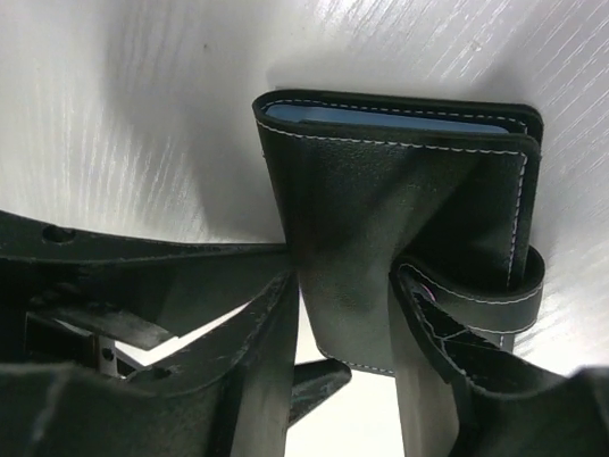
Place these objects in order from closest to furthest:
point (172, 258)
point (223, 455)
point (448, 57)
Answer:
point (223, 455) < point (448, 57) < point (172, 258)

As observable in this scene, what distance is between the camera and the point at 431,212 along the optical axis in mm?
126

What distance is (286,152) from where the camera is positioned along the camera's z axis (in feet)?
0.436

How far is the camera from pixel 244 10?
0.421ft

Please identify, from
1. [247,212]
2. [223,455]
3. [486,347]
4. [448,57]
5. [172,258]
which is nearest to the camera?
[223,455]

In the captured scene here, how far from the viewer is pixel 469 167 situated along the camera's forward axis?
113mm

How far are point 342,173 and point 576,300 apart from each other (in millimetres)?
79

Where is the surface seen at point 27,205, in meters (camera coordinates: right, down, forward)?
(-0.142, -0.012, 0.265)

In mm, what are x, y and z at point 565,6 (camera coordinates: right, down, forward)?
(52, -44, 92)

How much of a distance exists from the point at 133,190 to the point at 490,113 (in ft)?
0.497

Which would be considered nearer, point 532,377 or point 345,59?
point 532,377

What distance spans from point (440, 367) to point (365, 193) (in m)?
0.064

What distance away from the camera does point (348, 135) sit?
0.401 feet

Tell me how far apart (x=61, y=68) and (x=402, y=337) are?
0.149 meters

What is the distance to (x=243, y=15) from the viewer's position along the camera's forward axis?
0.425 feet

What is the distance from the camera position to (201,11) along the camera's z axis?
13.5 cm

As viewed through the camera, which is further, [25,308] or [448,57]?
[25,308]

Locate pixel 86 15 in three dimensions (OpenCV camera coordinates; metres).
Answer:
(-0.066, -0.066, 0.156)

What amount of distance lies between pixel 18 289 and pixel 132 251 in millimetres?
33

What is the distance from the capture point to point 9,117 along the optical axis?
216 mm

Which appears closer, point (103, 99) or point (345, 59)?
point (345, 59)

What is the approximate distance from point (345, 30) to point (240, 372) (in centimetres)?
8.4

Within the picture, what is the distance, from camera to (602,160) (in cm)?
10.9
